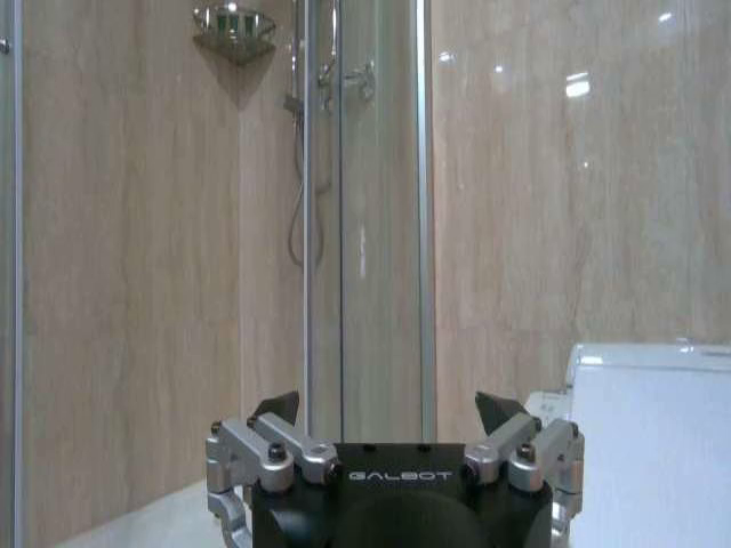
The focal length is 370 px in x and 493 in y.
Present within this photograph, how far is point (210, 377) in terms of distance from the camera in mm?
1446

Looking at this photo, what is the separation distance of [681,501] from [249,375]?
54.30 inches

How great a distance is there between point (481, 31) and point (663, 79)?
42.6cm

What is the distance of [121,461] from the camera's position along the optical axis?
118.8 centimetres

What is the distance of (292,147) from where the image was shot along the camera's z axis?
1373mm

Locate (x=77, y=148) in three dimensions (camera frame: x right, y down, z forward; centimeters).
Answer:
(-88.0, -28.9, 111.7)

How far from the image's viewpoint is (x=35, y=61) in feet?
3.434

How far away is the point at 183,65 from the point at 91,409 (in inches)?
37.25

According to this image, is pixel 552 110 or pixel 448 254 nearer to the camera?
pixel 552 110

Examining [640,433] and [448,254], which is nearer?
[640,433]

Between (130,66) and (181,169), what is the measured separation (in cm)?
28.3

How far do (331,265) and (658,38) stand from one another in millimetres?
780

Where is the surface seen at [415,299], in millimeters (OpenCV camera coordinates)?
(132, 47, 1093)

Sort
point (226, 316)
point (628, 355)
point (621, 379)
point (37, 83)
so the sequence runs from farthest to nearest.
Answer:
1. point (226, 316)
2. point (37, 83)
3. point (628, 355)
4. point (621, 379)

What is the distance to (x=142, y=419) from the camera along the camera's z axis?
48.95 inches

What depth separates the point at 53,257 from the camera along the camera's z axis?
1064 millimetres

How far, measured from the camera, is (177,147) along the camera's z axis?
1.367m

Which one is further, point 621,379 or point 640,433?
point 621,379

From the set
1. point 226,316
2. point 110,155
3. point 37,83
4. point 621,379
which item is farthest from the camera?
point 226,316

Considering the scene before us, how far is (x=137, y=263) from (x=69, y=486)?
53.0cm

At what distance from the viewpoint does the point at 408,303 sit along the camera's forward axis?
1106 mm

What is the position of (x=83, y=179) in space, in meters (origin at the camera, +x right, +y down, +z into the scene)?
(-0.869, -0.223, 1.129)

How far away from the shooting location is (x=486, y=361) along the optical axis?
3.213 feet
